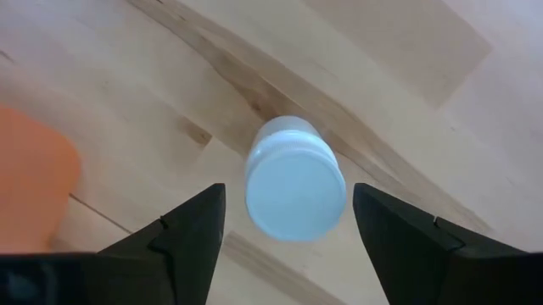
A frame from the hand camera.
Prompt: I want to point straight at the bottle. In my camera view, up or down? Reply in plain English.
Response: That's a move up.

